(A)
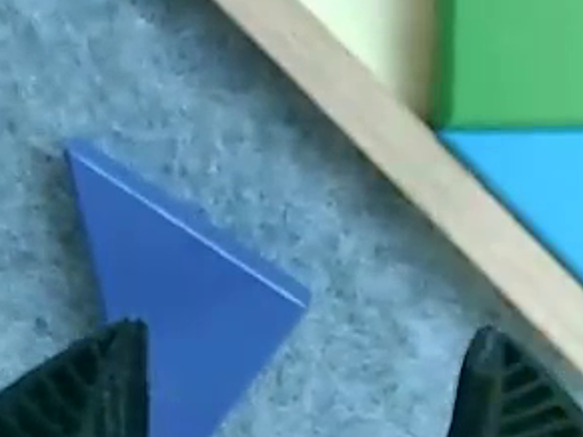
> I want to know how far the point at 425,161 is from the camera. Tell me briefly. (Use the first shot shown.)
0.141 m.
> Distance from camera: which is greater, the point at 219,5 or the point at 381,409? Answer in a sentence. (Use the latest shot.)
My answer is the point at 381,409.
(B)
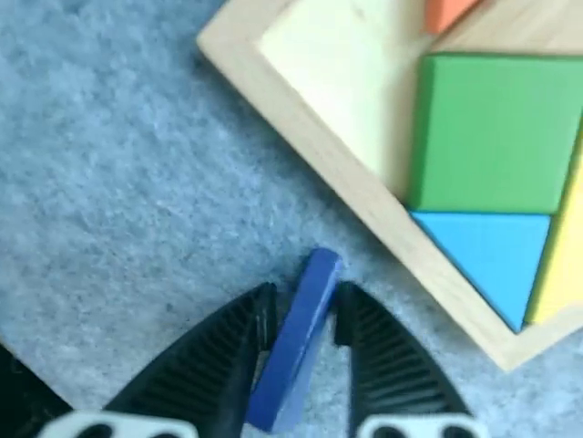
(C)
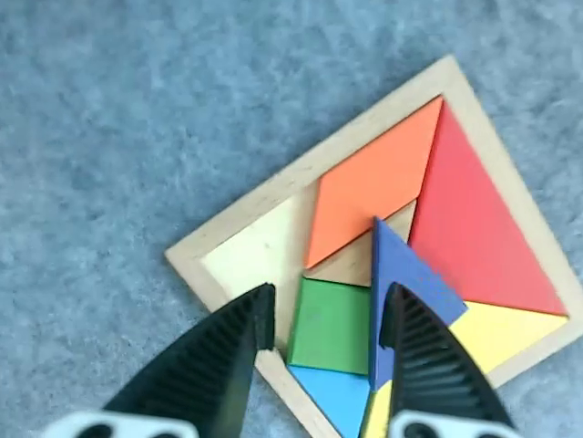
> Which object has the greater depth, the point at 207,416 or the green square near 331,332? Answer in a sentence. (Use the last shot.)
The green square near 331,332 is the farther one.
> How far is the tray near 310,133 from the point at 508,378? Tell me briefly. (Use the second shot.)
Around 0.098 m.
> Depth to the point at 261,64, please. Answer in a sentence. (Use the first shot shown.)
It's roughly 0.144 m from the lens.
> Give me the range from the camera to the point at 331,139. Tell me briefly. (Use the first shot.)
Maybe 0.148 m.
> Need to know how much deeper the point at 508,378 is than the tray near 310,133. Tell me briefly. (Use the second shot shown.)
Roughly 0.035 m.
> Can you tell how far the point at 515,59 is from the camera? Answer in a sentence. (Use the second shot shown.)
I'd say 0.083 m.
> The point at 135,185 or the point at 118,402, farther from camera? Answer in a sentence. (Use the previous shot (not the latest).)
It's the point at 135,185.
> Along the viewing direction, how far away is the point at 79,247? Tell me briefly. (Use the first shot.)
About 0.148 m.
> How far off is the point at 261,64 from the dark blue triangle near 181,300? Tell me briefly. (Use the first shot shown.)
Approximately 0.040 m.
